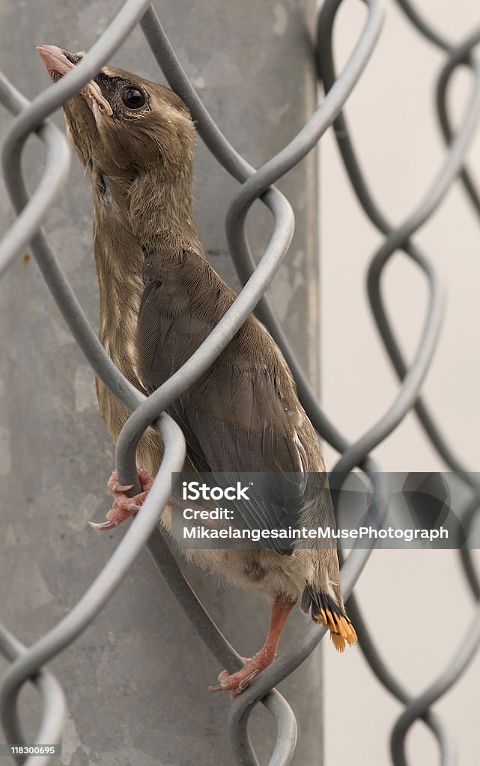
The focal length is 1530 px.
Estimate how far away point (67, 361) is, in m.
0.219
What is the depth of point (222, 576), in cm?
22.7
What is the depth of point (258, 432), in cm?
23.9
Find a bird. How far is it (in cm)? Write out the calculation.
Position in the image: (175, 325)
Opposite edges: (84, 54), (341, 651)
Span in pixels = sqrt((341 - 84)**2 + (651 - 54)**2) = 650 px
Real span ~ 10.4 cm
Depth = focal length * real span / span in pixels = 1530 * 10.4 / 650 = 24.5 cm
